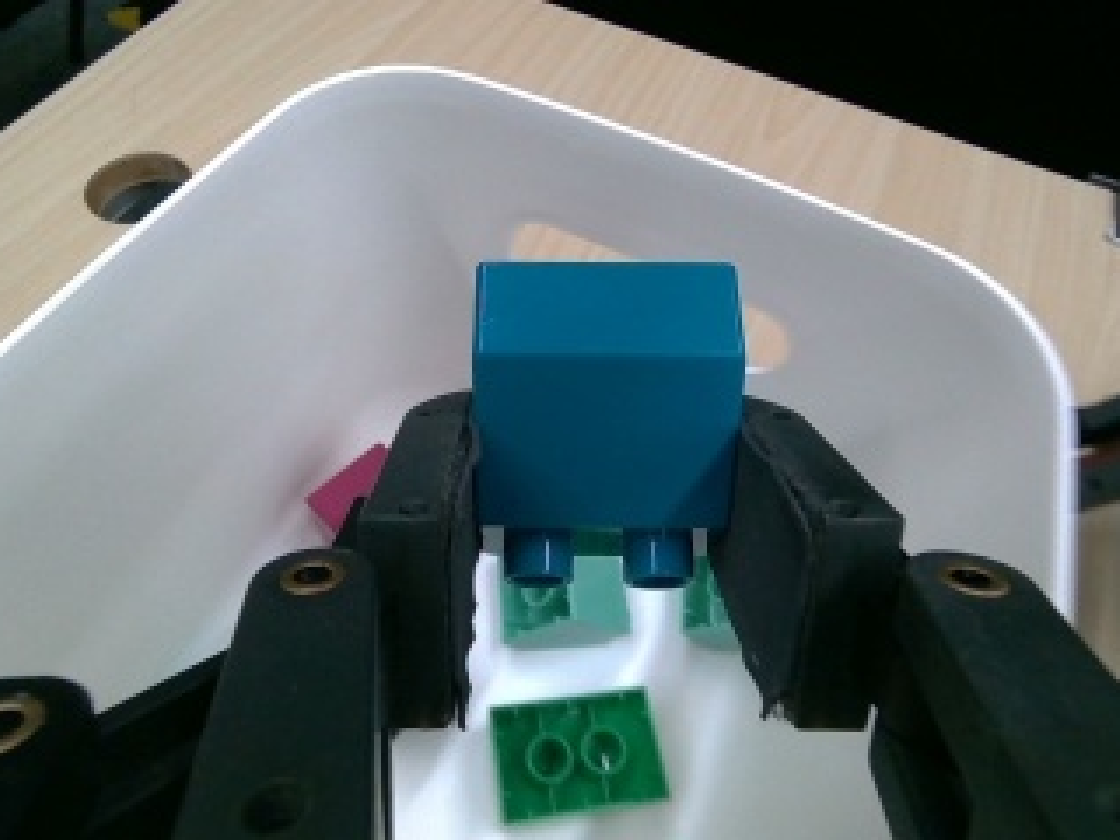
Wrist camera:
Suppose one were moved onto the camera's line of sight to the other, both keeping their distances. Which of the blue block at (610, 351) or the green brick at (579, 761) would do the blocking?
The blue block.
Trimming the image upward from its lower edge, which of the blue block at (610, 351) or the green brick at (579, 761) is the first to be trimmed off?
The green brick.
